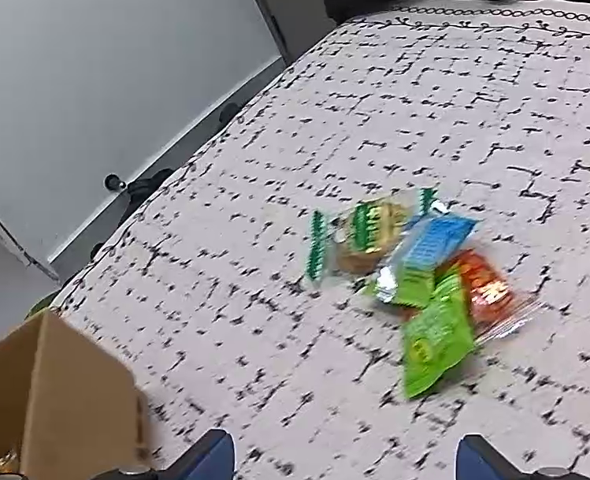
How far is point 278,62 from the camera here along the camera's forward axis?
1723 millimetres

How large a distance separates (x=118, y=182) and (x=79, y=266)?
0.232 metres

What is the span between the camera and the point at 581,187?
32.5 centimetres

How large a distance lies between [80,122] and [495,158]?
48.21 inches

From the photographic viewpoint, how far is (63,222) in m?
1.412

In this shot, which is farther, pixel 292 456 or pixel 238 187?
pixel 238 187

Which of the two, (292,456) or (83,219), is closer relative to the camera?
(292,456)

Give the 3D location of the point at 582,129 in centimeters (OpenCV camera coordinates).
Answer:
(19.5, -8.0, 36.5)

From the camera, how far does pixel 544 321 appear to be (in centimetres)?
27.3

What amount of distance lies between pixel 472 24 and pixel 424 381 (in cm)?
39.2

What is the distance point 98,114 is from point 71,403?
125.9cm

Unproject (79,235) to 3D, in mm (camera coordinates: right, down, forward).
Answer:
(-547, -21, 1426)

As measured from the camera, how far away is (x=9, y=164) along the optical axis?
4.214ft

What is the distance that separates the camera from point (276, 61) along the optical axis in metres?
1.717

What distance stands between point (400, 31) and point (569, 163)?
0.286m

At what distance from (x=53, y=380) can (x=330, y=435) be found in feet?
0.473

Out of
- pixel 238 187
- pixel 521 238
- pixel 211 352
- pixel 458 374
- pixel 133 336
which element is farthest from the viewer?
pixel 238 187

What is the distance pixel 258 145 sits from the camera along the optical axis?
0.533m

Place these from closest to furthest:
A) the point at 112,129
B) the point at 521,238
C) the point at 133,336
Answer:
the point at 521,238
the point at 133,336
the point at 112,129

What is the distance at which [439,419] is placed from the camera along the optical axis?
26.1cm

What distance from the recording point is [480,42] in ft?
1.602

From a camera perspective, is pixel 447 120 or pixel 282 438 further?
pixel 447 120

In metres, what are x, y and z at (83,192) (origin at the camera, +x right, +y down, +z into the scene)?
(-0.538, -0.128, 1.430)
